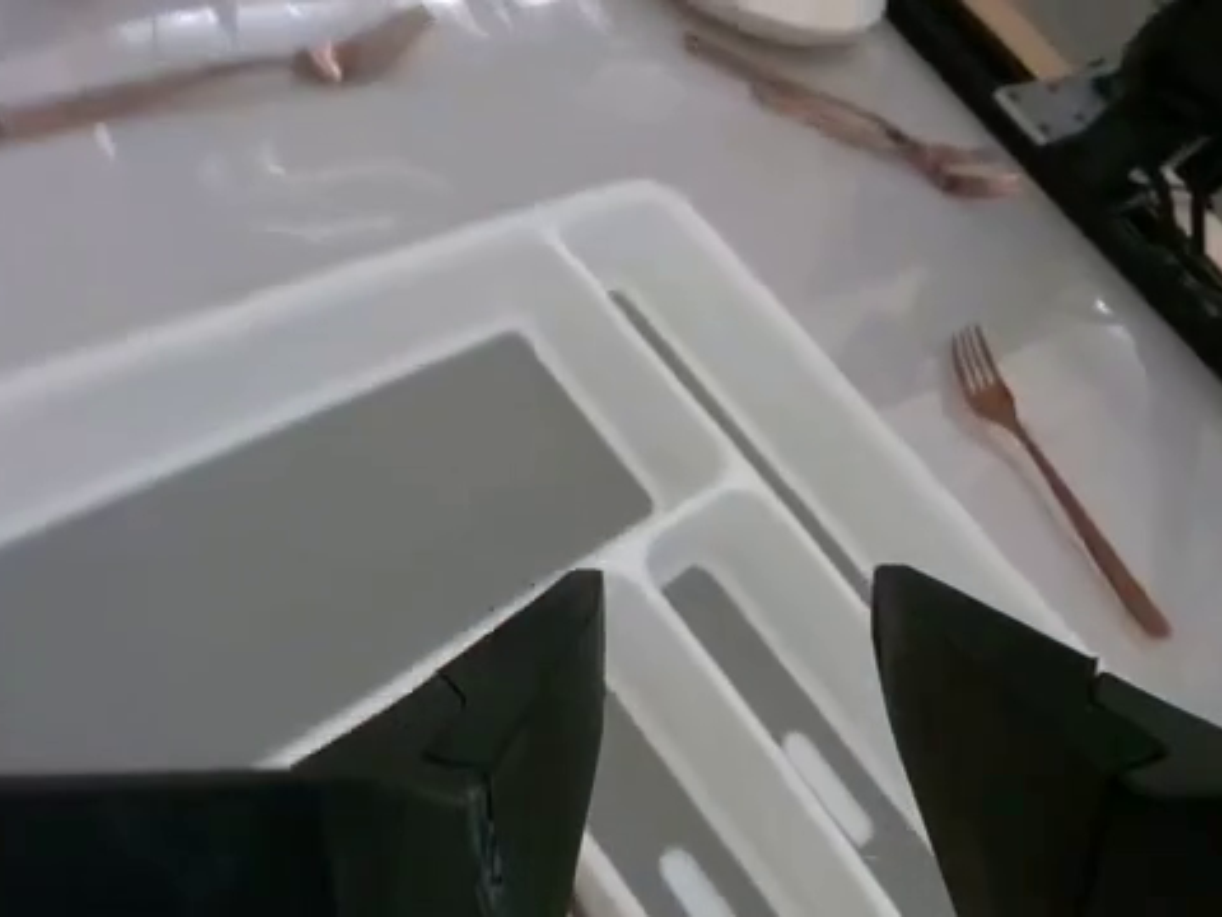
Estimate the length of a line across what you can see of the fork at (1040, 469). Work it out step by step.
Physical span ≈ 17.3 cm
Opposite edges: (955, 337), (1143, 630)
Apparent span = √((1143 − 955)² + (630 − 337)²) = 348 px
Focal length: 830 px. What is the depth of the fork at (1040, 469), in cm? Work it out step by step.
Distance = focal length × physical span / apparent span = 830 × 17.3 / 348 = 41.3 cm
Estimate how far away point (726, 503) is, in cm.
29.0
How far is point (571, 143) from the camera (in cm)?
41.1
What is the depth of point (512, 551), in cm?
29.1
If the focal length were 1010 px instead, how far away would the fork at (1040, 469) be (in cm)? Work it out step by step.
Distance = focal length × physical span / apparent span = 1010 × 17.3 / 348 = 50.2 cm
